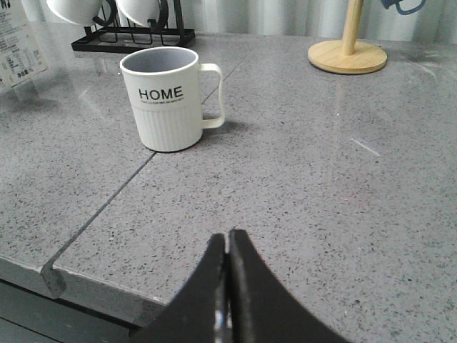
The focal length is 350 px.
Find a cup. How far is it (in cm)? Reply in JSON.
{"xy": [161, 75], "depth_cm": 34.4}
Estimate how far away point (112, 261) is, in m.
0.282
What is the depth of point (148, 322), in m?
0.268
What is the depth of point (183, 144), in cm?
40.0
